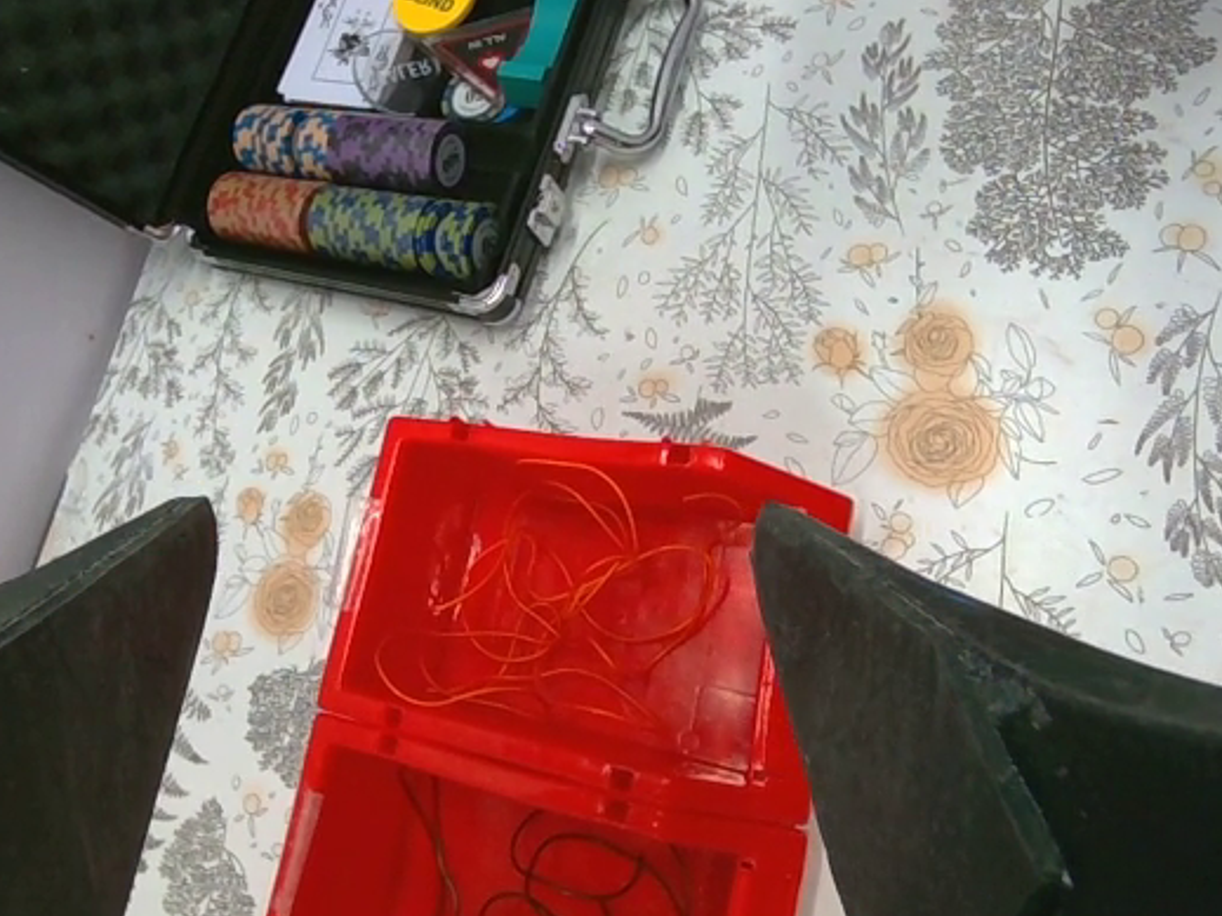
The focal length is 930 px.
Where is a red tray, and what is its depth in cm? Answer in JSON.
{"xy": [695, 735], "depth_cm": 37.0}
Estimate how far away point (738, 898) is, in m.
0.309
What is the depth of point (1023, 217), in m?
0.382
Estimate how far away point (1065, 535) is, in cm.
34.2
